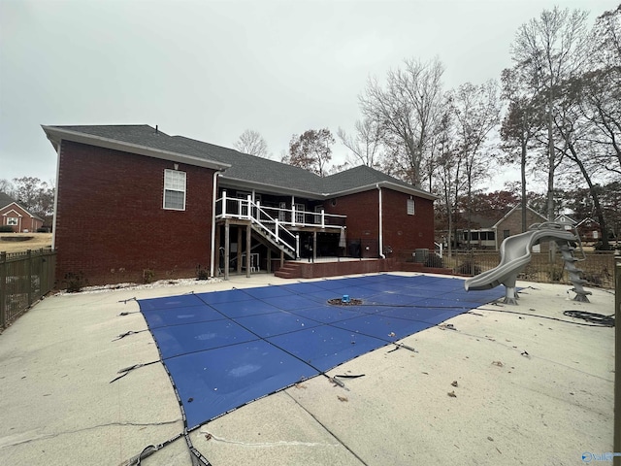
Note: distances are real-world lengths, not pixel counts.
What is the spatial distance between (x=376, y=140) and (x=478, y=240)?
24.7 metres

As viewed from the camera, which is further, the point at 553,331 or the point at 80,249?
the point at 80,249

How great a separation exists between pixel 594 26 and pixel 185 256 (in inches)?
1154

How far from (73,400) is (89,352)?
1.50 meters

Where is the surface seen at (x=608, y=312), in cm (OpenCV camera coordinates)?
(723, 192, 610)

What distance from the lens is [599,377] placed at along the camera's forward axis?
9.89 feet

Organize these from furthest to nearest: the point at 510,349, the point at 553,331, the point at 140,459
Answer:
the point at 553,331, the point at 510,349, the point at 140,459

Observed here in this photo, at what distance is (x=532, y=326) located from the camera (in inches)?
197

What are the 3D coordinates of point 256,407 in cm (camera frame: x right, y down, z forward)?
(-51, 164, 237)

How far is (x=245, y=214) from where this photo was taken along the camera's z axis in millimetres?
14102

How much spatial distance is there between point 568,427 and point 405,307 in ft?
14.3

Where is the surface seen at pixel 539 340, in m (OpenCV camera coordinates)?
(3.88, 1.82, 4.27)

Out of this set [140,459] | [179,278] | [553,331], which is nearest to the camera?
[140,459]

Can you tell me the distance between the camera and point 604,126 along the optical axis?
61.9 ft

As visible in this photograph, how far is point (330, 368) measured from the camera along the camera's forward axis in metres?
3.18

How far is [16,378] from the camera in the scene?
300cm

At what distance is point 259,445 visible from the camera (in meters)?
1.90

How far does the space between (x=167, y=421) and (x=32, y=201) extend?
72.1 meters

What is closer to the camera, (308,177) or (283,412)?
(283,412)

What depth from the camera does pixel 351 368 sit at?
3176 millimetres

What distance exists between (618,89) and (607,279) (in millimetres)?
14842

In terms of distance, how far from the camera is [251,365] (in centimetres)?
326

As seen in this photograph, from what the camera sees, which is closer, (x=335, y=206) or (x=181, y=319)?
(x=181, y=319)
